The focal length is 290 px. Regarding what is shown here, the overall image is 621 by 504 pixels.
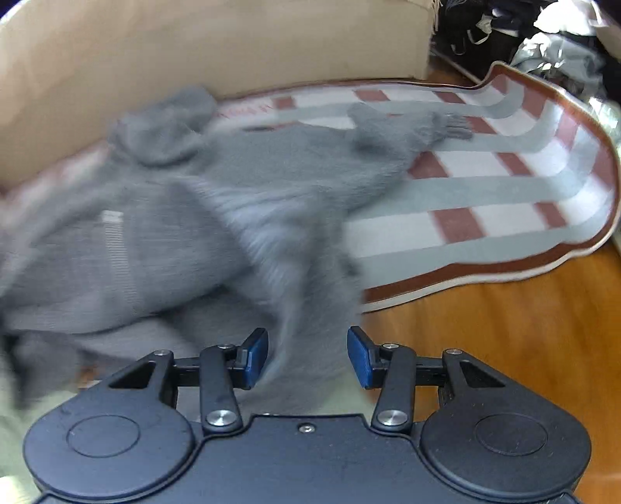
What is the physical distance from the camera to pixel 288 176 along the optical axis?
1.112 ft

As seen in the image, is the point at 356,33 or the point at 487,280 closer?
the point at 487,280

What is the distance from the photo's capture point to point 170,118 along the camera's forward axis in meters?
0.39

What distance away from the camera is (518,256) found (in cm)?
29.6

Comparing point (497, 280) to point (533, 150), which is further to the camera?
point (533, 150)

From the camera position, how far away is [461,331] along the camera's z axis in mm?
263

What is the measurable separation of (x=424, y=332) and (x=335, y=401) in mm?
113

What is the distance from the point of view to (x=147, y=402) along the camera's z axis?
0.06 m

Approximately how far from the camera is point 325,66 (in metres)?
0.52

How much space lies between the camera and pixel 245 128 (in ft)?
1.43

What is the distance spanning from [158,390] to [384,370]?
7.0cm

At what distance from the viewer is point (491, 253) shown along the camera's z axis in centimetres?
30.1

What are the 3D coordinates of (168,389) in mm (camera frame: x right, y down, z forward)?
(-40, 34, 73)

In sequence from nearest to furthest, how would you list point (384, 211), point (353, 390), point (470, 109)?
point (353, 390)
point (384, 211)
point (470, 109)

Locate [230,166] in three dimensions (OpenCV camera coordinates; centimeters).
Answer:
(-9.8, -13.9, 35.4)

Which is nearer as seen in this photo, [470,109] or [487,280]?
[487,280]

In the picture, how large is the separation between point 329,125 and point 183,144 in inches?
9.24

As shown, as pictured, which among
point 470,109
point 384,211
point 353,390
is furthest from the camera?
point 470,109

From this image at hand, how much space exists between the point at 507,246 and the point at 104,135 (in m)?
0.79

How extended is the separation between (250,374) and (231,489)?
5.3cm

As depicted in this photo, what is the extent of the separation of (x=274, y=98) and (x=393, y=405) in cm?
58.0

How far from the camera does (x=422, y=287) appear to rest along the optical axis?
0.29 metres

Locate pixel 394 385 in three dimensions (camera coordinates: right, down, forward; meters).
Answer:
(0.024, 0.030, 0.071)
